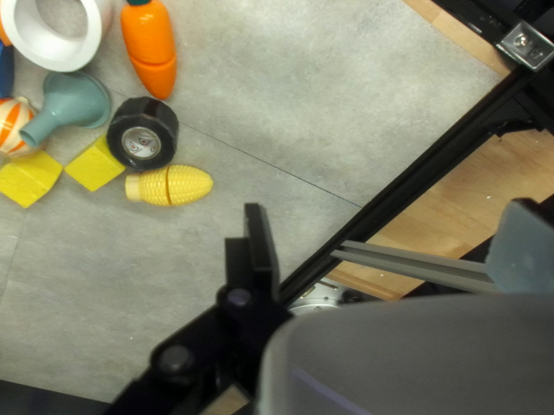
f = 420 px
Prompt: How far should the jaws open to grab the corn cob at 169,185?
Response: 3.5 cm

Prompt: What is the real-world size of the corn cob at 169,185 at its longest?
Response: 7.9 cm

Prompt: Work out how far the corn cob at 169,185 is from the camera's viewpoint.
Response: 36.2 cm

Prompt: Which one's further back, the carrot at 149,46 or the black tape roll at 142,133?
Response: The black tape roll

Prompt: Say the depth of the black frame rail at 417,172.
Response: 36.8 cm

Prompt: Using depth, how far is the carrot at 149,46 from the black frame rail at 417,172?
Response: 25.0 cm

